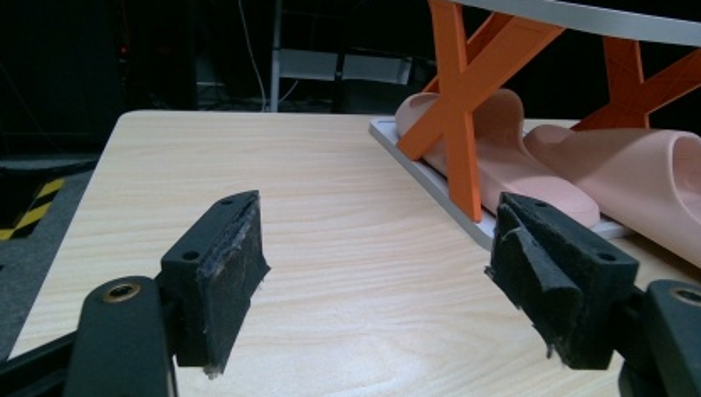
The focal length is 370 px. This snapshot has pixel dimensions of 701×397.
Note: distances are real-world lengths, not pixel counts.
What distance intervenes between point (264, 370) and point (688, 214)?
0.33m

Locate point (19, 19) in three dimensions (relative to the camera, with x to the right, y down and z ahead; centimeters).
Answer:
(-106.8, -57.7, 116.6)

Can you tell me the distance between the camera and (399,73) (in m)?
2.05

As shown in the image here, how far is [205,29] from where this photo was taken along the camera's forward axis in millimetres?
1912

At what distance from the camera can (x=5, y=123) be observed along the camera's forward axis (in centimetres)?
129.8

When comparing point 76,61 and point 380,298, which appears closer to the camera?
point 380,298

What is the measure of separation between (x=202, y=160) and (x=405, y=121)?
8.77 inches

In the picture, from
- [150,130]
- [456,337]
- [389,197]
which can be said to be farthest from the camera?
[150,130]

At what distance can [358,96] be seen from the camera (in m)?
1.26

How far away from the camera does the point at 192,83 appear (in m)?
1.50

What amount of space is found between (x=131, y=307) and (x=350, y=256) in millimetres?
203

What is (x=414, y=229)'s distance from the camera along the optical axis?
29.8cm

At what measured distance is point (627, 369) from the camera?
6.6 centimetres

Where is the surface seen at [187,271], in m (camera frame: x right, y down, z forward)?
(-0.030, 0.014, 0.067)

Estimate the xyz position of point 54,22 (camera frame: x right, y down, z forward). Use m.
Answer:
(-0.985, -0.585, 1.201)

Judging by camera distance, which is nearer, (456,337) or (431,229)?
(456,337)

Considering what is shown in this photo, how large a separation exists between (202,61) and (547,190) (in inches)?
83.04

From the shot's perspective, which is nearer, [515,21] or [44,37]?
[515,21]

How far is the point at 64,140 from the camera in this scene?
4.532ft

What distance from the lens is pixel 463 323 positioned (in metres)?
0.22

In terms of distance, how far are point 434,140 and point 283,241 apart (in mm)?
171

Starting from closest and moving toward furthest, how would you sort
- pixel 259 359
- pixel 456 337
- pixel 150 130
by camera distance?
pixel 259 359
pixel 456 337
pixel 150 130

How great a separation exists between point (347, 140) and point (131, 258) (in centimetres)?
26.7
